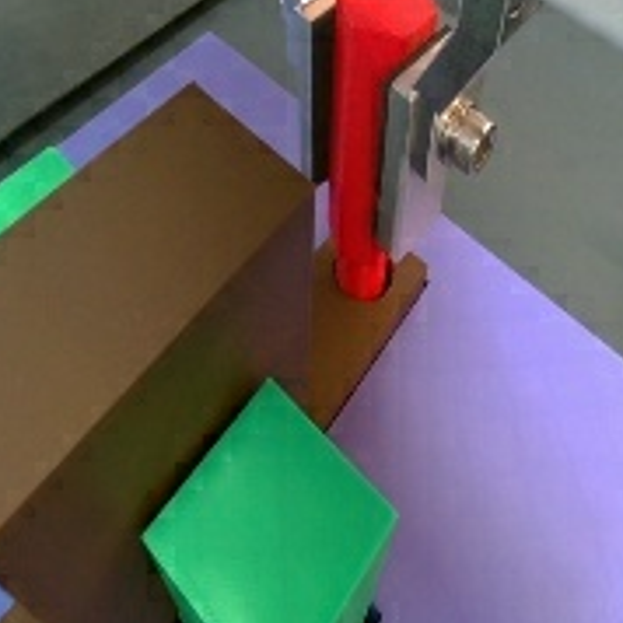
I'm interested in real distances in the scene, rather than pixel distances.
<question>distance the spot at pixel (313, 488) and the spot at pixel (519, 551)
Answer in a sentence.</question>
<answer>They're about 7.5 centimeters apart.</answer>
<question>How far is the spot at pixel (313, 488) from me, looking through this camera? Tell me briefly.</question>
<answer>Approximately 9.5 centimeters.</answer>
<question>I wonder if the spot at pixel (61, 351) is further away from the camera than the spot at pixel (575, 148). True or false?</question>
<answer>false</answer>
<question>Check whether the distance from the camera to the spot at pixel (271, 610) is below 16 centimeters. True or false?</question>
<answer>true</answer>
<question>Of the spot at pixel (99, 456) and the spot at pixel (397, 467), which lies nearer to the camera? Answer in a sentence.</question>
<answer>The spot at pixel (99, 456) is closest.</answer>
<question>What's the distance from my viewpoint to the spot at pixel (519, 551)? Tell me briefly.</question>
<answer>14.2 centimeters or so.</answer>
